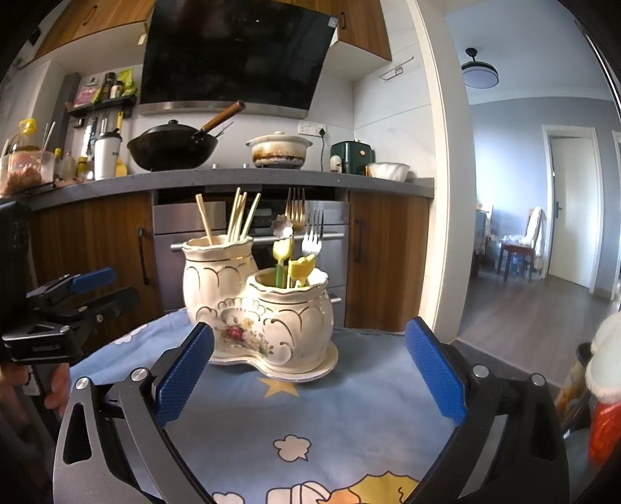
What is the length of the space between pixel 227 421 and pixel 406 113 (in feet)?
4.209

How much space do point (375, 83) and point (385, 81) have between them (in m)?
0.087

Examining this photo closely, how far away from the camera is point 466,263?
3.287 feet

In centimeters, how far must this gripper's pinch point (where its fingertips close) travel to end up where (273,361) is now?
12.7

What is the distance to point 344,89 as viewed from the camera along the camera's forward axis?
1256 mm

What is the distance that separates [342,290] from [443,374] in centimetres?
75.0

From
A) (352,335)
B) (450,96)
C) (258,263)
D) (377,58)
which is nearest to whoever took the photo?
(352,335)

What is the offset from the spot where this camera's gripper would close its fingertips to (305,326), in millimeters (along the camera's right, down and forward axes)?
(-6, 27, 84)

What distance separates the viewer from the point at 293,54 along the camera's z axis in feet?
2.799

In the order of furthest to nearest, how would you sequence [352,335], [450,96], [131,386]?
[450,96]
[352,335]
[131,386]

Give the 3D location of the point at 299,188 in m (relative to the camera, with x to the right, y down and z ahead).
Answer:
(-0.035, -0.210, 0.714)

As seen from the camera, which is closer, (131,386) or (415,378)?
(131,386)

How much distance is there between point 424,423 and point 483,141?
12.297 ft

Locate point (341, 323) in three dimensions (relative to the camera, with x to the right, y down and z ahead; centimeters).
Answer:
(11.0, 24.5, 84.2)

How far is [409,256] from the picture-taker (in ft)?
3.096

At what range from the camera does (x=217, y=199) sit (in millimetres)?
629

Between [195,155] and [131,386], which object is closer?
[131,386]

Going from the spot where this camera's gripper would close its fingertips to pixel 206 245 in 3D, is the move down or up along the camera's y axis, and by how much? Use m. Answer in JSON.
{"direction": "up", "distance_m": 0.051}

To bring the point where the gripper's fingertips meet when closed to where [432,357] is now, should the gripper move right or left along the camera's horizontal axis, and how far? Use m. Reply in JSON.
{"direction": "right", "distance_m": 0.046}

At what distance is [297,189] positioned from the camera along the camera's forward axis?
0.723 metres

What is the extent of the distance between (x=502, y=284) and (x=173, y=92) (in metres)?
3.101

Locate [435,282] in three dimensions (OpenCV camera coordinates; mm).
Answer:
(549, 112, 950)

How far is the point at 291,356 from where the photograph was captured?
216mm

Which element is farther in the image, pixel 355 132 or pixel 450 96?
pixel 355 132

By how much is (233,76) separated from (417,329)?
124.3 centimetres

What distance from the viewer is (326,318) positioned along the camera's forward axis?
23.2 centimetres

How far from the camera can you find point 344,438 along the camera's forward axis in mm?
162
